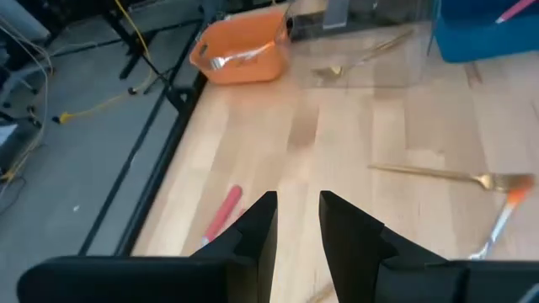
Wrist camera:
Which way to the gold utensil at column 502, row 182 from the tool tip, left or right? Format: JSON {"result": "right"}
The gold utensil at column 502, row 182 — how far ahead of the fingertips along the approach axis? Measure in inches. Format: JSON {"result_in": 8.1}
